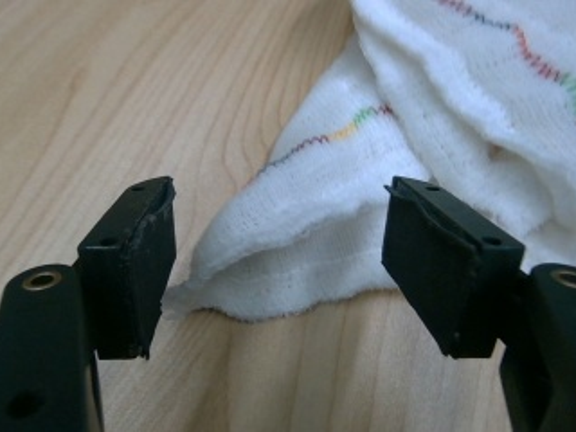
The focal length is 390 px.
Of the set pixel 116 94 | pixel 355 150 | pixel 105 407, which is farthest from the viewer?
pixel 116 94

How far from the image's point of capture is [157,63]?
0.498ft

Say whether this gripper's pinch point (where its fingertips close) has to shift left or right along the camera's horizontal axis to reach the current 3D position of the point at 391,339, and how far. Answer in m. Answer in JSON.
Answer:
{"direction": "right", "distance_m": 0.029}

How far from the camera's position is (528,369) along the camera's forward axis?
0.221ft

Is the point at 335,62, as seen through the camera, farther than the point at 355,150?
Yes

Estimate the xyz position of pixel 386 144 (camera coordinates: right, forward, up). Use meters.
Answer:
(0.031, 0.127, 0.023)

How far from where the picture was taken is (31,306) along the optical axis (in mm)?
59

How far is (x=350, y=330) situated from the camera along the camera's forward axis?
114 millimetres

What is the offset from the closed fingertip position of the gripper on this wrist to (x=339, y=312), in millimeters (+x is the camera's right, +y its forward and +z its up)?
(15, 3, -22)

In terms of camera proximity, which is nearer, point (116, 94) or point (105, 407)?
point (105, 407)

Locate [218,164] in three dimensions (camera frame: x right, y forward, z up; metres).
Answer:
(-0.024, 0.134, 0.018)

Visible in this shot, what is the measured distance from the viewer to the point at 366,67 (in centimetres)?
13.7

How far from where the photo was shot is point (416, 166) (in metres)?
0.123

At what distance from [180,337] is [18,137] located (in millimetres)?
94

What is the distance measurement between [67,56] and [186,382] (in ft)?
0.441

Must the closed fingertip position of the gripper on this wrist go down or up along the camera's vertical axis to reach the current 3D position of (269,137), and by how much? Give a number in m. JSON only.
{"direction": "up", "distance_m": 0.035}

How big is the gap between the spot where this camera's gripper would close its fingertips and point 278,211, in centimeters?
1.0

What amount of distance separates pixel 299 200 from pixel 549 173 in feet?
0.227

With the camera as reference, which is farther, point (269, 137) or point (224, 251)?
point (269, 137)

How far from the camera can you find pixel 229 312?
0.369ft

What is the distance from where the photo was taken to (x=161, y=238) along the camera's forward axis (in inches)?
3.45

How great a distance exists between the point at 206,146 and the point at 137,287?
75 mm

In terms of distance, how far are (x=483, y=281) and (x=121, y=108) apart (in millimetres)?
130

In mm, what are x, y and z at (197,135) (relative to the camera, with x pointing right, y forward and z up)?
(-33, 138, 29)

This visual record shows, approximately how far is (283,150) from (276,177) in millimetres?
22

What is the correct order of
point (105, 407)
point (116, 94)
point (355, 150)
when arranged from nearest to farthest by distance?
point (105, 407)
point (355, 150)
point (116, 94)

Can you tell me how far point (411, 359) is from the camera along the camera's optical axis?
0.369 feet
